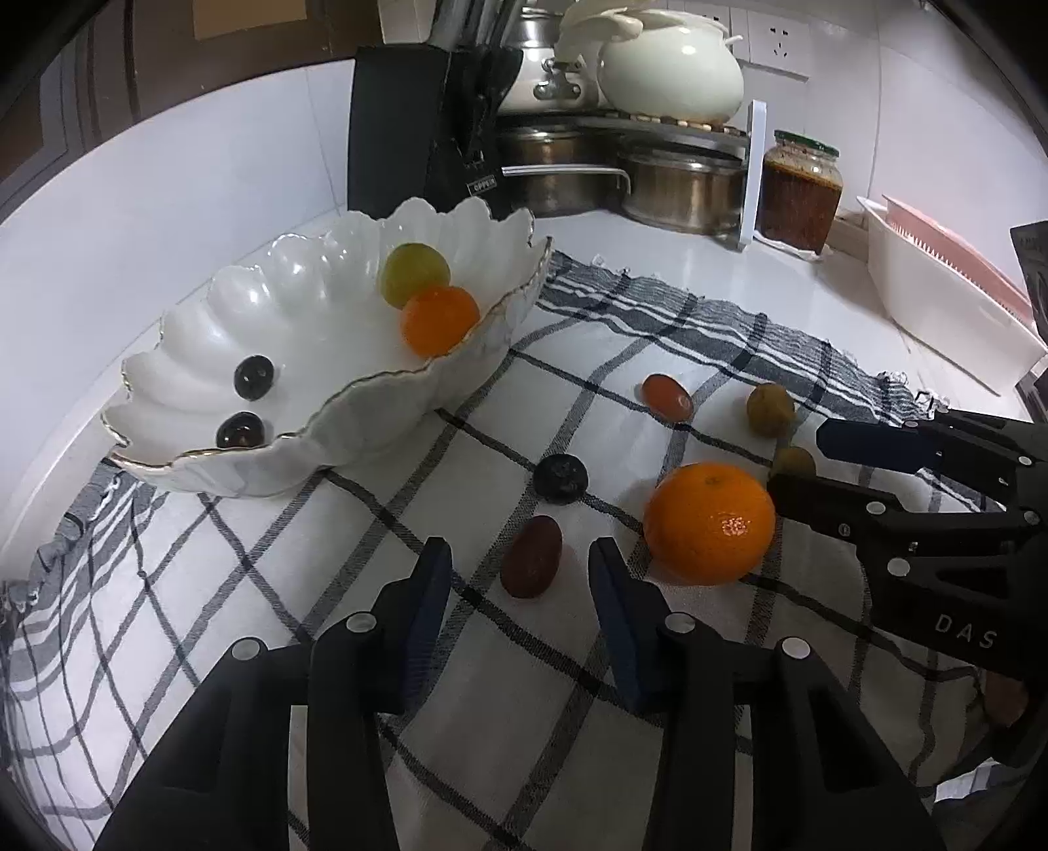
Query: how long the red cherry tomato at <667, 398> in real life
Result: 3.0cm
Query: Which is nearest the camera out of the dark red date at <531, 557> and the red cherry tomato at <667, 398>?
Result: the dark red date
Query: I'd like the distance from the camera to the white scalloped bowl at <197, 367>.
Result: 21.9cm
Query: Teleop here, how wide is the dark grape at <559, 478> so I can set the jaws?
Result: 2.3cm
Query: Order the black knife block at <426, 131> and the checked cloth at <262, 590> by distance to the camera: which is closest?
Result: the checked cloth
